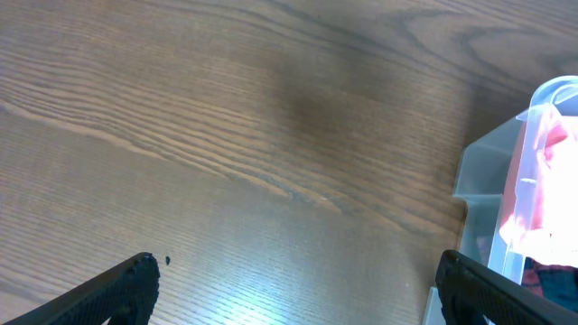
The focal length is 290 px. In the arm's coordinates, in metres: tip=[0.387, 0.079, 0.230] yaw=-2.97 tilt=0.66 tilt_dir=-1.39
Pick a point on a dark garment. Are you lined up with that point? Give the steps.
Dark garment: at (551, 280)
Going straight down, the gripper lands at: (289, 235)
Error right in the image ≈ 0.224 m
Error up in the image ≈ -0.033 m
Image right, in the arm's axes = (cos(yaw), sin(yaw)) = (cos(-2.97), sin(-2.97)) = (-0.985, -0.171)
Image up, in the arm's axes = (-sin(yaw), cos(yaw)) = (0.171, -0.985)
Move = error right × image right + error up × image up = 0.224 × (-0.985, -0.171) + (-0.033) × (0.171, -0.985) = (-0.226, -0.006) m
Goal = tip + move = (0.387, 0.079) + (-0.226, -0.006) = (0.161, 0.073) m
Distance to move = √((-0.226)² + (-0.006)²) = 0.226 m
Lined up (within 0.02 m)? 0.226 ≥ 0.02, so no
